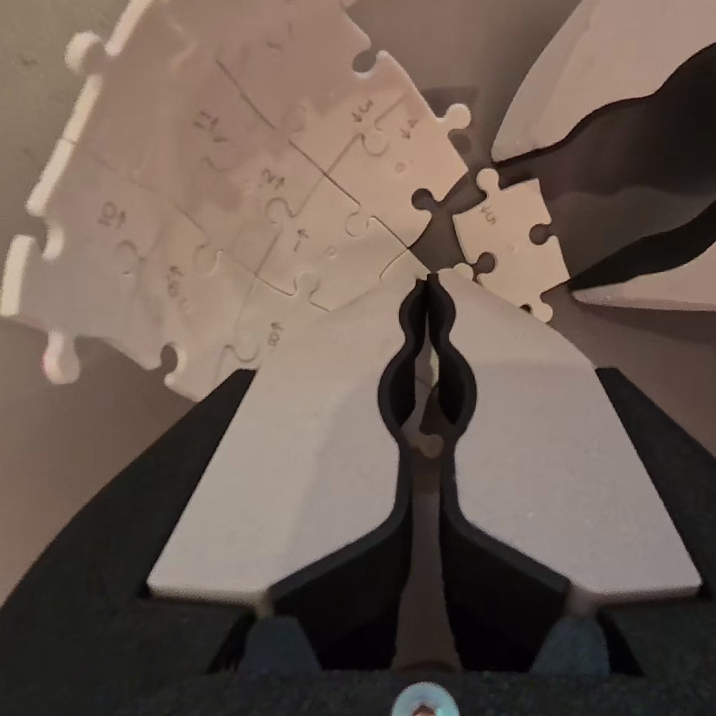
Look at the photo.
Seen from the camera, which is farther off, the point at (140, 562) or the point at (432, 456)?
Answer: point at (432, 456)
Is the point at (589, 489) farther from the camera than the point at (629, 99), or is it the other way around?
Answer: point at (629, 99)
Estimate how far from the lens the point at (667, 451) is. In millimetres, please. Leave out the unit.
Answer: 76
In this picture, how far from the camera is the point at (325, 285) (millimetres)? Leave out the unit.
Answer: 138
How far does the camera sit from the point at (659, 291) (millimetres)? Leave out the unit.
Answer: 123
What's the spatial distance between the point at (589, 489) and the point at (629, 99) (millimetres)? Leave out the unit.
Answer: 79
